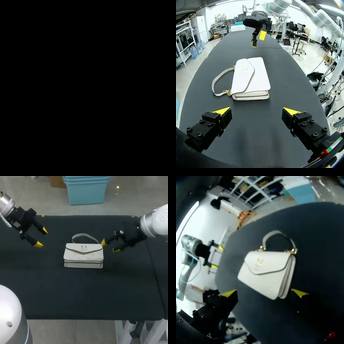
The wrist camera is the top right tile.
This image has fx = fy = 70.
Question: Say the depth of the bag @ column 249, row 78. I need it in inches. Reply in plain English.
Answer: It's about 10 inches away.

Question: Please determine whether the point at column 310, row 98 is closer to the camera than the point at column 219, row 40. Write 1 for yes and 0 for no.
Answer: 1

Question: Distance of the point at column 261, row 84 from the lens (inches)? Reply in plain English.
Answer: About 10 inches.

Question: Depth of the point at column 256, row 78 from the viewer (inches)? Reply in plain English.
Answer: Maybe 11 inches.

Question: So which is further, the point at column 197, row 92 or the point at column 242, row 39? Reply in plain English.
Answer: The point at column 242, row 39 is the more distant one.

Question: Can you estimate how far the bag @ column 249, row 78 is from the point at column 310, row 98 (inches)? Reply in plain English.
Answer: Around 11 inches.

